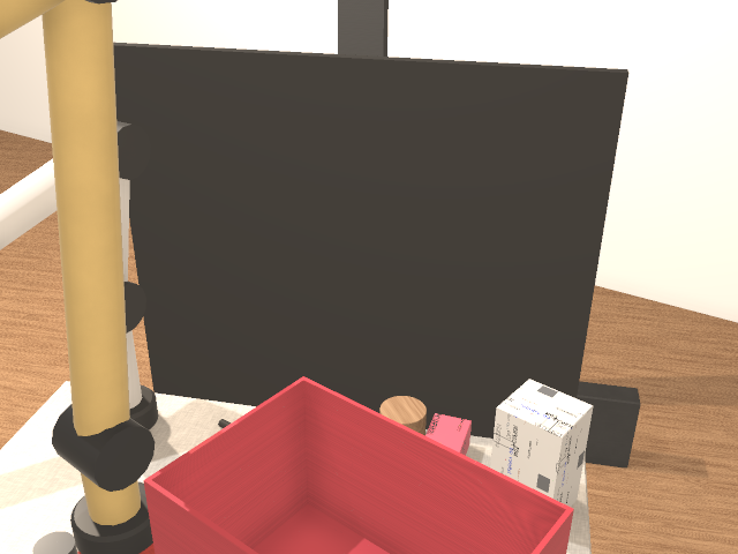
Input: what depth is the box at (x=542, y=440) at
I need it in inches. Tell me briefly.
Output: It's roughly 31.5 in from the lens.
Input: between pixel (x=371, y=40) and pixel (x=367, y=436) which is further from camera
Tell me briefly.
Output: Pixel (x=371, y=40).
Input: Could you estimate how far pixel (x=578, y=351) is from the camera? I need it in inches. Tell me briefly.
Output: Roughly 46.9 in from the viewpoint.
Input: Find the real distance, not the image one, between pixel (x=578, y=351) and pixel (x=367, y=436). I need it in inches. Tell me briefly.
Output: Around 20.9 in, point to point.
